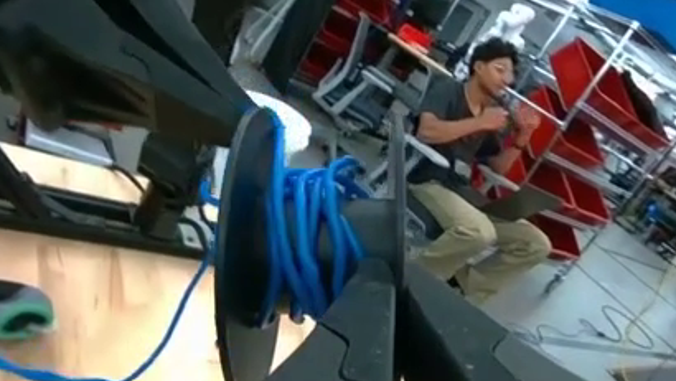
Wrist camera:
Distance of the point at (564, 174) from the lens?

337.5cm

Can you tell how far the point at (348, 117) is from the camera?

383.0cm

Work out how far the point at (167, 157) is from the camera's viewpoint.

61.9cm

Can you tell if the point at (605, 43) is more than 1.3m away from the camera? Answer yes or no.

Yes

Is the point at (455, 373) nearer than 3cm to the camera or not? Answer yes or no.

No

